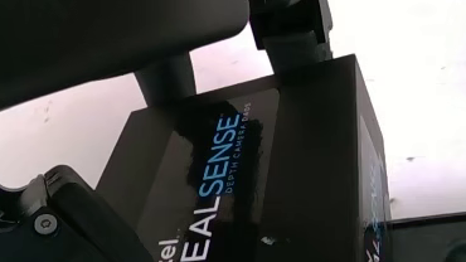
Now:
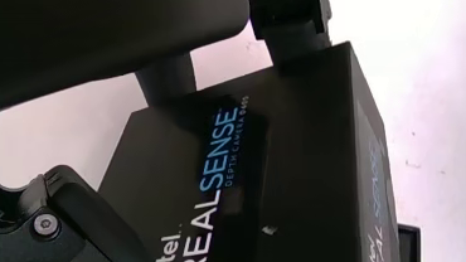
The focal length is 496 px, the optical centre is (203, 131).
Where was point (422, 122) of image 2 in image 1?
out of view
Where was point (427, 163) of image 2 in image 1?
out of view
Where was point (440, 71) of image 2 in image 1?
out of view
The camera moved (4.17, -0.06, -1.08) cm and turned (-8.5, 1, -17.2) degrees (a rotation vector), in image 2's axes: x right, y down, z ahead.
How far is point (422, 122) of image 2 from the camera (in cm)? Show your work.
Same point in image 1: out of view, so can't triangulate
Depth by eye ≈ 24.4 cm
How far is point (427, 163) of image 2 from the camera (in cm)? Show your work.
Same point in image 1: out of view, so can't triangulate
Depth by eye ≈ 23.6 cm
